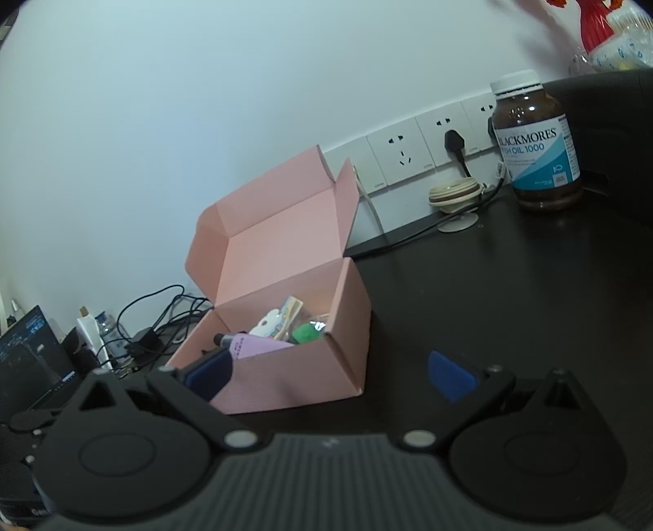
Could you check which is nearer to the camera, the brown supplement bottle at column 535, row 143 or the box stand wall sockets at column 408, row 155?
brown supplement bottle
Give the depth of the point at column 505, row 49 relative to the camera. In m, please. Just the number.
0.336
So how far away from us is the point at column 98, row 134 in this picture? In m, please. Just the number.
0.463
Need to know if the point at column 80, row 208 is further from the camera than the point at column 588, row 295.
yes
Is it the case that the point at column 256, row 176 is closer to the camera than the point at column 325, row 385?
no
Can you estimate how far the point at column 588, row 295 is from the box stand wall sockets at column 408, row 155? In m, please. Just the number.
0.351
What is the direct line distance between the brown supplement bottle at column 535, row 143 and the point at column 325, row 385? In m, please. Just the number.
0.312
